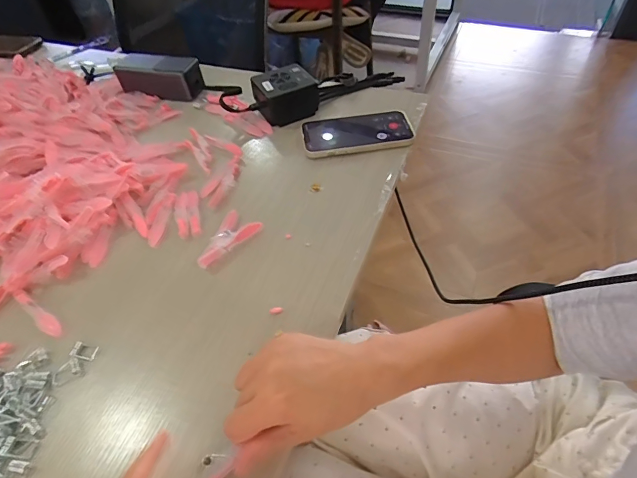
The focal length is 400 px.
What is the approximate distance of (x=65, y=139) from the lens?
1.808 feet

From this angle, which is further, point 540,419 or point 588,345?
point 540,419

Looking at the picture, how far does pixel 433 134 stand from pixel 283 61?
2.629ft

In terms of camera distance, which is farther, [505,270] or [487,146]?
[487,146]

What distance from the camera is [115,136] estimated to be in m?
0.561

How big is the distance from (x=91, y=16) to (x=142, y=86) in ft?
7.212

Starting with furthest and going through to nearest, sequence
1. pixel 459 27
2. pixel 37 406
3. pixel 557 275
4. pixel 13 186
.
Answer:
pixel 459 27
pixel 557 275
pixel 13 186
pixel 37 406

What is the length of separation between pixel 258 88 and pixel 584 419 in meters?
0.548

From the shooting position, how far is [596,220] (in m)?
1.408

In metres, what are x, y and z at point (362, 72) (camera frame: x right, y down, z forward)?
(0.210, -0.798, 1.879)

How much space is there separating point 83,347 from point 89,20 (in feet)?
8.635

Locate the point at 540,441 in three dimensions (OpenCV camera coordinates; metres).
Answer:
(0.226, 0.205, 0.404)

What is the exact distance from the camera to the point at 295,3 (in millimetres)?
1466

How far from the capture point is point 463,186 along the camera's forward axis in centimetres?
152.6

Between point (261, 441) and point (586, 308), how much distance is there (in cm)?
25.6

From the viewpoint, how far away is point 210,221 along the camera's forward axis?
17.88 inches

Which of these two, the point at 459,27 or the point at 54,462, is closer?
the point at 54,462

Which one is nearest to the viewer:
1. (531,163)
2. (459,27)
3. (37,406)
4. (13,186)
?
(37,406)

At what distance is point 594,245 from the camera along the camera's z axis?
134.3 centimetres

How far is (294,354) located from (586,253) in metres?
1.384

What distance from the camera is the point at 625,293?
0.269 m

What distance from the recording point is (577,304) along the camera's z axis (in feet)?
0.993

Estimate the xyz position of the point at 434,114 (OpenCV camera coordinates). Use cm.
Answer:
(53.5, -57.3, 180.0)
